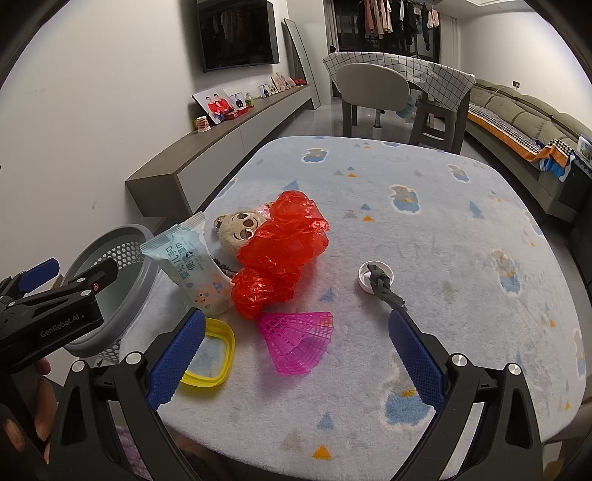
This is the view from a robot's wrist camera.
| nearer the camera, the spot at column 436, row 118 or the spot at column 234, row 312 | spot at column 234, row 312 |
| sensor-to-spot at column 304, row 269 distance (inches) | 10.7 |
| depth at the spot at column 466, row 186 (inches) | 15.0 |
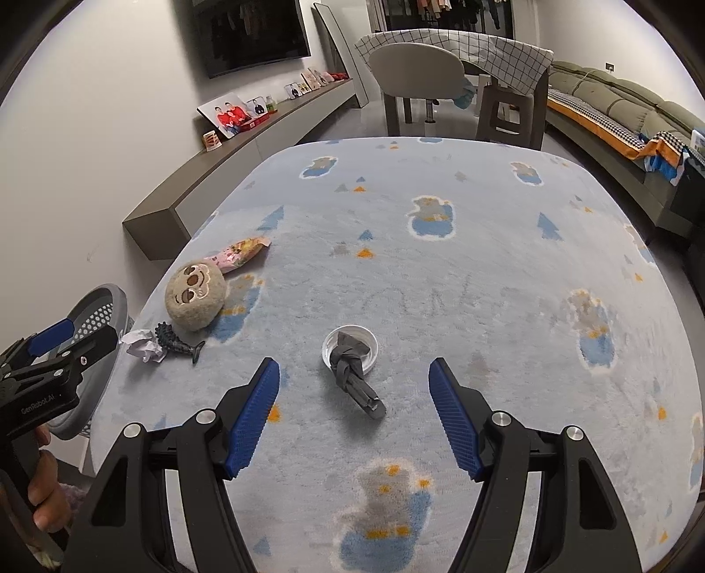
| nearer the camera, the spot at column 214, row 389 or the spot at column 261, row 449 | spot at column 261, row 449 |
| sensor-to-spot at column 513, row 432 distance (inches) | 2.5 |
| depth at the spot at column 354, row 476 (inches) | 5.8 |
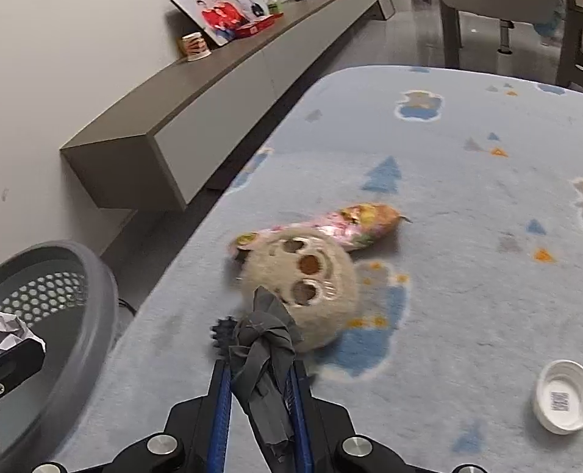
| nearer the camera, the spot at column 437, row 152 or the spot at column 89, row 464 | spot at column 89, row 464 |
| sensor-to-spot at column 272, row 301 distance (inches) | 5.3 |
| depth at the spot at column 221, row 238 (inches) | 11.8 |
